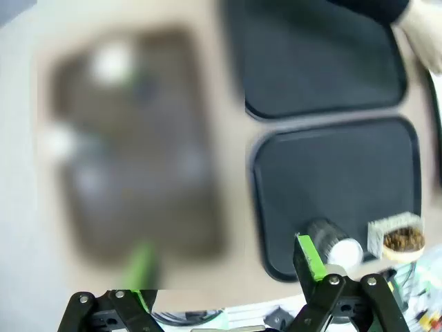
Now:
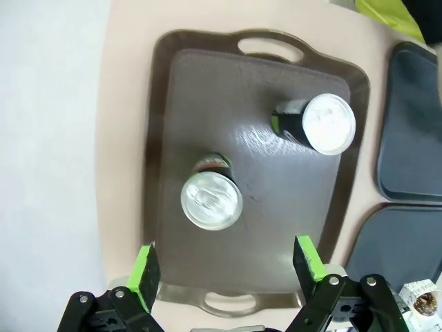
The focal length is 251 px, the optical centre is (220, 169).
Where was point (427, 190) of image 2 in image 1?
[332, 104]
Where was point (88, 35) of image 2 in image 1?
[21, 84]
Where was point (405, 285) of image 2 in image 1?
[369, 224]
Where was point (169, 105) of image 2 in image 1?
[67, 110]
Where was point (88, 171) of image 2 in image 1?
[34, 174]
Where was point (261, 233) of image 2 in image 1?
[151, 187]
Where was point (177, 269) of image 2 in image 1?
[102, 238]
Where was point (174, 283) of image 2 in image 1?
[105, 254]
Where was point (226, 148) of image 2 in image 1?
[105, 125]
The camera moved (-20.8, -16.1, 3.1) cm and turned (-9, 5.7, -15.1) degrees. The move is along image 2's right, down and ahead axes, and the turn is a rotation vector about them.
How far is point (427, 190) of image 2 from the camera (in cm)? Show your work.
Match in image 1: (332, 104)
Lens distortion: too large to triangulate
Estimated depth ≈ 35.3 cm
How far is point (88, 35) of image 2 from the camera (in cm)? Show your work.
Match in image 1: (21, 84)
Lens distortion: too large to triangulate
Estimated depth ≈ 28.1 cm
